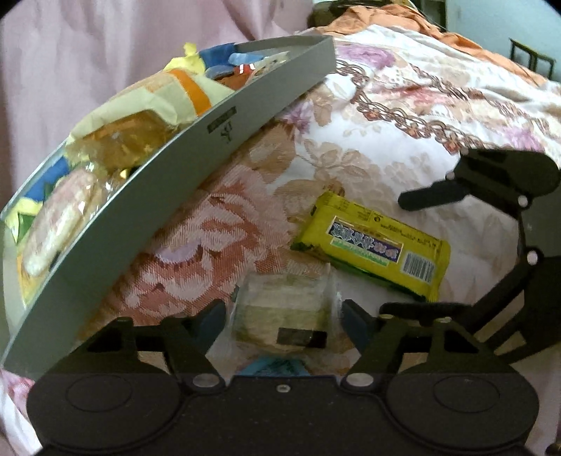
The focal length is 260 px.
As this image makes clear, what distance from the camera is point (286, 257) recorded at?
18.7cm

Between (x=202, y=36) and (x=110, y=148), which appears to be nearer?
(x=110, y=148)

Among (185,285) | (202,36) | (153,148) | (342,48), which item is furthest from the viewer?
(202,36)

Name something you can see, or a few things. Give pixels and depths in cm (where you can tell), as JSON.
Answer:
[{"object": "small clear-wrapped greenish cake", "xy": [284, 312]}, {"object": "orange cloth", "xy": [403, 17]}, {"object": "grey box", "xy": [196, 168], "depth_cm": 13.5}, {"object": "floral bedspread", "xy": [403, 122], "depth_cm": 26.6}, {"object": "yellow snack bar", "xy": [379, 245], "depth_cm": 17.0}]

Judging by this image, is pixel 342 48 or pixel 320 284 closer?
pixel 320 284

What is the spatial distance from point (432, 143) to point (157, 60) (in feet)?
1.45

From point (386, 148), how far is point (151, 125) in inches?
8.58

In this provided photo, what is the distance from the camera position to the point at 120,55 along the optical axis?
269mm

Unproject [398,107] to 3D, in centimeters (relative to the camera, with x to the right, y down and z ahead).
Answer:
(14.7, -17.1, 28.0)

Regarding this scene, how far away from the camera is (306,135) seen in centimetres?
22.7

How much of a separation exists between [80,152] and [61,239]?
10.6 centimetres

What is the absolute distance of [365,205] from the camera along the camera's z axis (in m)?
0.21

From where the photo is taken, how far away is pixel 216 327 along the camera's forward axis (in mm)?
124

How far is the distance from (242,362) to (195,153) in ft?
0.41

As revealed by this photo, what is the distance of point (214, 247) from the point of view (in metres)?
0.18

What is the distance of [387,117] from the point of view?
272 millimetres

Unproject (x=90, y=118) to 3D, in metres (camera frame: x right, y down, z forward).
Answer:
(-0.136, -0.087, 0.133)

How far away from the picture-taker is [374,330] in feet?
0.33
